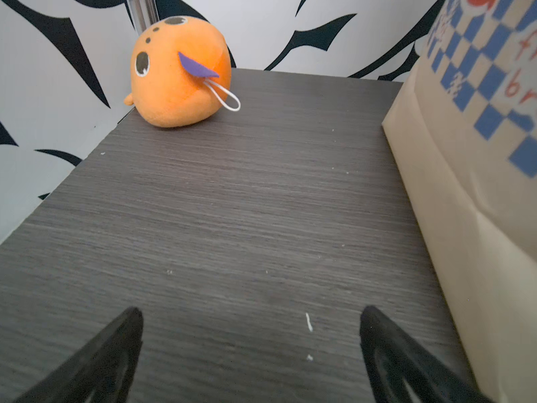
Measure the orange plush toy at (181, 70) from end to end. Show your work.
Physical size ≈ 10.7 cm
Endpoints: (131, 81), (230, 60)
Apparent size = √((230 − 131)² + (81 − 60)²) = 101 px
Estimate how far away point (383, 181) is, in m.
0.23
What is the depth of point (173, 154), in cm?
25.2
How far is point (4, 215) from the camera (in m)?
0.24
